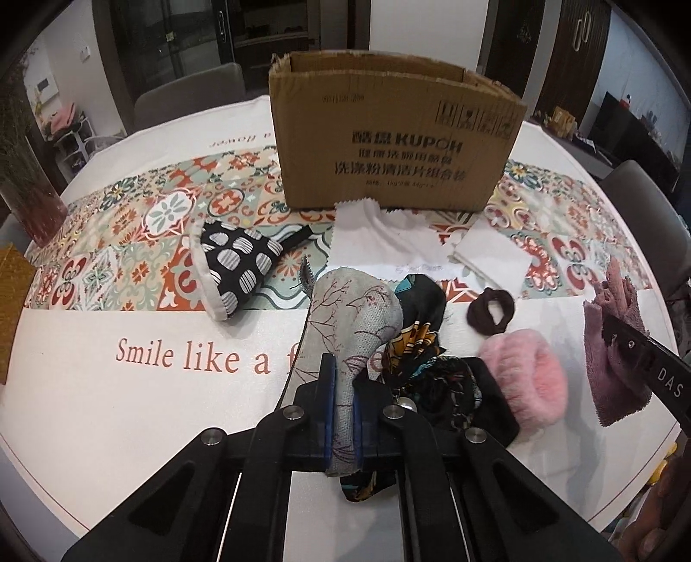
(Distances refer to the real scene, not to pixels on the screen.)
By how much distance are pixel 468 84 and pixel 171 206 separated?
1.434ft

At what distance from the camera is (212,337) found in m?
0.21

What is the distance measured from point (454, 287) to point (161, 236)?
34.2 centimetres

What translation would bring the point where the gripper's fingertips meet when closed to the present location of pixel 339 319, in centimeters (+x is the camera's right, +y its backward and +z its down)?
(-0.1, 1.3, -2.4)

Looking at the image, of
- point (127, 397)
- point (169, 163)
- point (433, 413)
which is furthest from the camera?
point (169, 163)

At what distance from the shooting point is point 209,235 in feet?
0.69

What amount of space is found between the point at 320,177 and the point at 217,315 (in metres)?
0.16

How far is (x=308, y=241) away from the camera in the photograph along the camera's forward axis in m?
0.26

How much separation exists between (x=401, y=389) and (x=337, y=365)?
5.2 cm

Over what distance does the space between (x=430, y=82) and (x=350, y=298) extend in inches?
7.32

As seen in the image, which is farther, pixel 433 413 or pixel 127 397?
pixel 127 397

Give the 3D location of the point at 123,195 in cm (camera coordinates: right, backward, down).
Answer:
(-39.6, -33.3, -17.8)

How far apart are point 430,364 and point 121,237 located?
0.40m

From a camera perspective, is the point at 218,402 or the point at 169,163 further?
the point at 169,163

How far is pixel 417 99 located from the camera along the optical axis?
0.552ft

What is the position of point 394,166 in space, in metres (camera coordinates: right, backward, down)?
(0.050, -0.232, -0.123)

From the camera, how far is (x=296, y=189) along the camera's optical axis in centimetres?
25.4

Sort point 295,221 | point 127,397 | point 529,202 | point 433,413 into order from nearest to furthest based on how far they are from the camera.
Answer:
point 433,413 < point 127,397 < point 295,221 < point 529,202

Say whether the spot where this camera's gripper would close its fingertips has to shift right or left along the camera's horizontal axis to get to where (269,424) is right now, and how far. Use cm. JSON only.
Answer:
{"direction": "left", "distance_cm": 2.1}

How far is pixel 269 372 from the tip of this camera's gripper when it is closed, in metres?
0.09

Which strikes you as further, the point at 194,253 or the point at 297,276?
the point at 297,276

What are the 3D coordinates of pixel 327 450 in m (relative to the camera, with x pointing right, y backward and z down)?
(-0.004, -0.065, 0.043)

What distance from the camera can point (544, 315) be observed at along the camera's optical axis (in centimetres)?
21.9

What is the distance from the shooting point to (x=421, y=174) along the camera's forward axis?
239 millimetres

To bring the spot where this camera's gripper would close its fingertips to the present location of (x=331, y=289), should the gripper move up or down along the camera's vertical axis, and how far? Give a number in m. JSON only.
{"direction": "up", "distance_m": 0.037}

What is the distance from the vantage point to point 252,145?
0.37m

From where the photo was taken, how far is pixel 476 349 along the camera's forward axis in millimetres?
204
